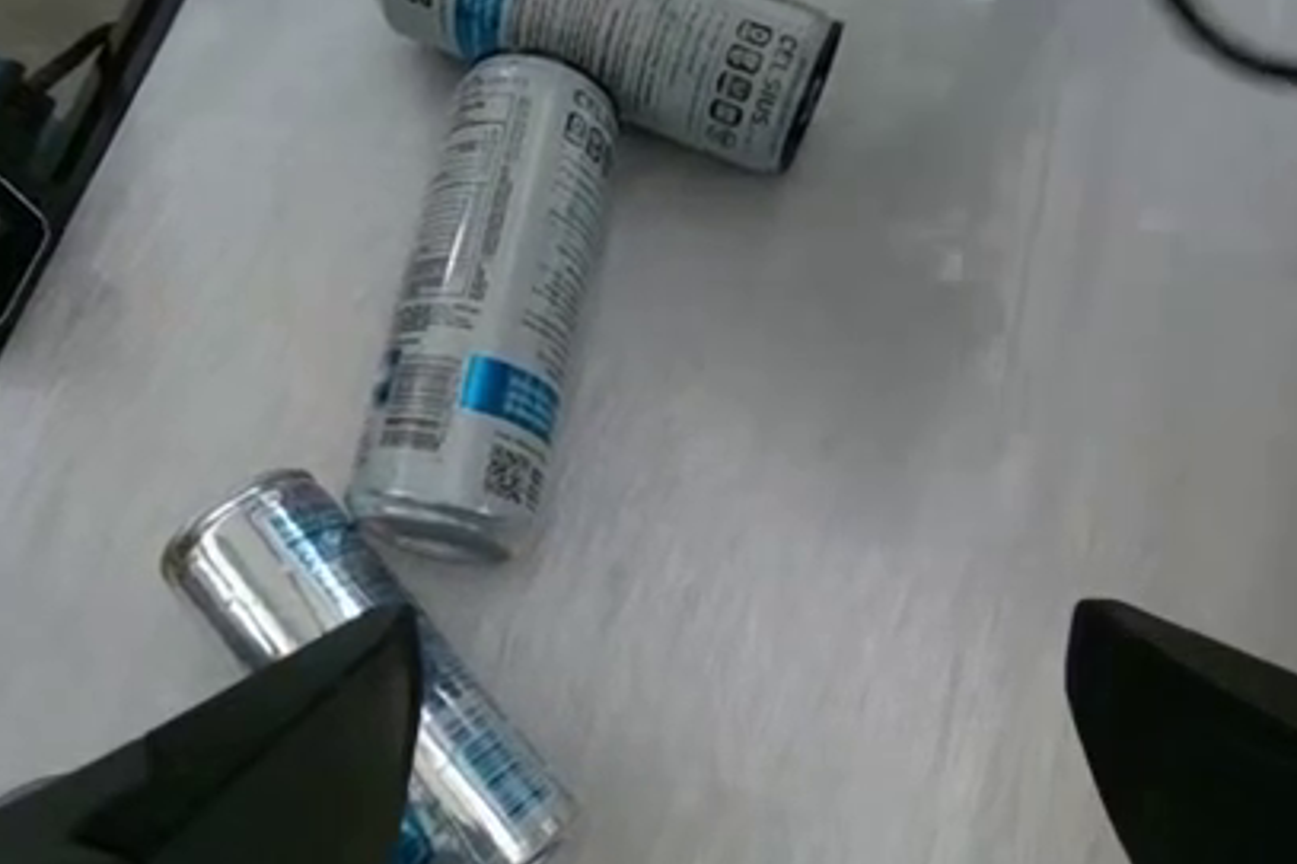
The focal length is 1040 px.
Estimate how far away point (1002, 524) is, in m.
0.350
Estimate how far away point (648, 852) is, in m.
0.319
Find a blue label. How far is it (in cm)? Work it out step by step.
Location: (508, 396)
Edges: (465, 377), (556, 415)
Size in pixels = sqrt((556 - 465)**2 + (415 - 377)**2) = 99 px
Actual size ~ 2.9 cm
Distance = focal length * actual size / size in pixels = 1040 * 2.9 / 99 = 30.5 cm
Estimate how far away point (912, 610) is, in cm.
34.2
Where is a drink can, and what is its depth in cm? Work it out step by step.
Location: (501, 269)
Edges: (403, 286), (573, 328)
Size in pixels = sqrt((573 - 403)**2 + (328 - 286)**2) = 175 px
Actual size ~ 5.5 cm
Distance = focal length * actual size / size in pixels = 1040 * 5.5 / 175 = 32.7 cm
